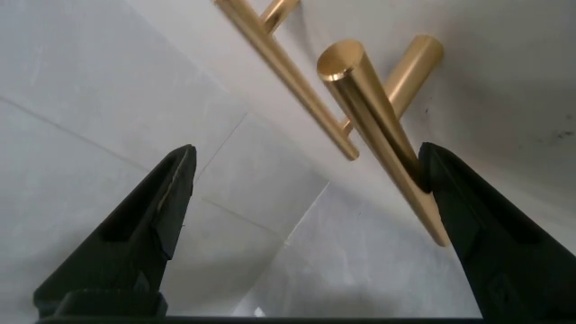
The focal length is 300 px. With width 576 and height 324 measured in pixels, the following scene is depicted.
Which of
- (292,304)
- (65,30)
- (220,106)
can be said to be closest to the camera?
(65,30)

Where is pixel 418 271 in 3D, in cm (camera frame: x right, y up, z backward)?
(30.3, -25.0, -66.1)

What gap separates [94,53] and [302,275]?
694 millimetres

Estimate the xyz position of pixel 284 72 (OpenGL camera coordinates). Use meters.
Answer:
(0.000, 0.042, -0.139)

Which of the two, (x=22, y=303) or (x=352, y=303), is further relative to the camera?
(x=352, y=303)

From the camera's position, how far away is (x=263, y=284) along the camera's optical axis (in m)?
0.871

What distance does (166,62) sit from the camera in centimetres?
48.7

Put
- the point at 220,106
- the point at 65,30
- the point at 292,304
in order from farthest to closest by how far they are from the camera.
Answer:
1. the point at 292,304
2. the point at 220,106
3. the point at 65,30

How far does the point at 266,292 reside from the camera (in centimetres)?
85.1

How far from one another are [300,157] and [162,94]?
14.41 inches

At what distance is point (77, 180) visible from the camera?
1.581 feet

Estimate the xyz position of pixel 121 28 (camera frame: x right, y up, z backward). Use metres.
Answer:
(-0.241, 0.196, -0.433)

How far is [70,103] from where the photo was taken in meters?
0.433

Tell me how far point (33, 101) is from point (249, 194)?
1.439 feet

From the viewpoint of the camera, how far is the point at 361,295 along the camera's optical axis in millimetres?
706

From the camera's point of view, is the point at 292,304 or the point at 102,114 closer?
the point at 102,114

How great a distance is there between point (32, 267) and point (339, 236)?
0.655 m

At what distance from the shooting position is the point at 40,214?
47.3 cm

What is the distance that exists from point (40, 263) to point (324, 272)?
1.990 ft

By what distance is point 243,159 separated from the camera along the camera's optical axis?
2.172 ft

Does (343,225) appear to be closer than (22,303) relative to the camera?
No

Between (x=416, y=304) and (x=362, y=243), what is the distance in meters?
0.182

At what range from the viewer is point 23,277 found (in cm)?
49.7
